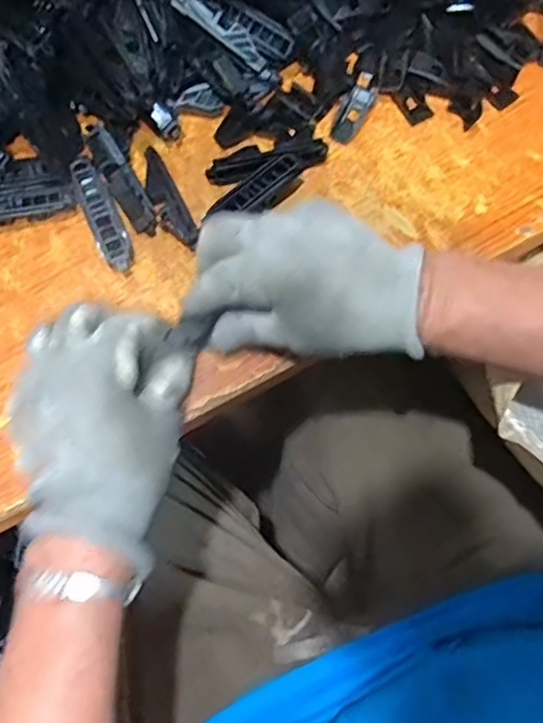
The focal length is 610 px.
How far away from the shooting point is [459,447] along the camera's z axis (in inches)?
18.34

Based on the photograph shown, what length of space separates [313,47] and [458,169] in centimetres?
13.0

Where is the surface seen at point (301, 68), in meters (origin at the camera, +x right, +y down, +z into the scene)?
(0.021, -0.213, 0.441)

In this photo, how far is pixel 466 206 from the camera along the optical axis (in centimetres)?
41.0

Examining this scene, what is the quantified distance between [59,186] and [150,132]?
0.077 meters

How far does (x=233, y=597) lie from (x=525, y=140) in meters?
0.389

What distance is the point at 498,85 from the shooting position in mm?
431

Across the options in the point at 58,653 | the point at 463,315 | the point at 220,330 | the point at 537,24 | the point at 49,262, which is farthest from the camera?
the point at 537,24

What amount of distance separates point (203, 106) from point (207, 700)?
1.341ft

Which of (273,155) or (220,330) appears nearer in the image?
(220,330)

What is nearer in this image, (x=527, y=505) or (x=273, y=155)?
(x=273, y=155)

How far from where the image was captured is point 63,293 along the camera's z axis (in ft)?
1.289

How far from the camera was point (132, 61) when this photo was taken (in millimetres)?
388

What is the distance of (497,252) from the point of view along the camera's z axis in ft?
1.307

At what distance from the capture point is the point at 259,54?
41.0 cm

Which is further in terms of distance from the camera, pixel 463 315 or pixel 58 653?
pixel 463 315

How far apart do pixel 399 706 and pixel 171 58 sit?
43.2cm

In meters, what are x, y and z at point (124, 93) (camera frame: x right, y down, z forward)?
(-0.092, -0.168, 0.377)

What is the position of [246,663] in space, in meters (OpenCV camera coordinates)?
(-0.018, 0.209, 0.427)

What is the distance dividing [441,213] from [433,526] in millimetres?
232

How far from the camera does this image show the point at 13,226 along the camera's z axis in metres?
0.407

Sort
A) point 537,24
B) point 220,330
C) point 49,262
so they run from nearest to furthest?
1. point 220,330
2. point 49,262
3. point 537,24

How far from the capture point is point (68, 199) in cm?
39.8
